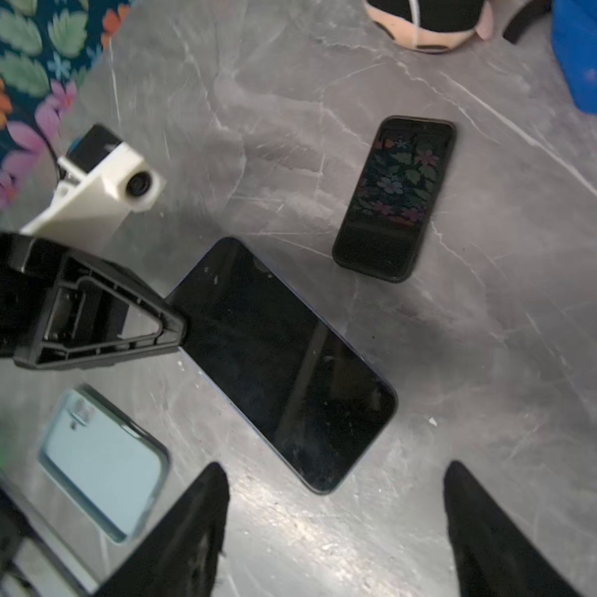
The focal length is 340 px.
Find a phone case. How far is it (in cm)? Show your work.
Location: (104, 460)
Endpoints: (72, 499), (133, 424)
Span in the image = √((133 - 72)² + (499 - 424)²) = 97 px
Real span ≈ 8.9 cm
Distance from the camera = focal length · real span / span in the image = 340 · 8.9 / 97 = 31.2 cm
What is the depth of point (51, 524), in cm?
32.1
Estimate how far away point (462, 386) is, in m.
0.249
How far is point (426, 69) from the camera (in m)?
0.347
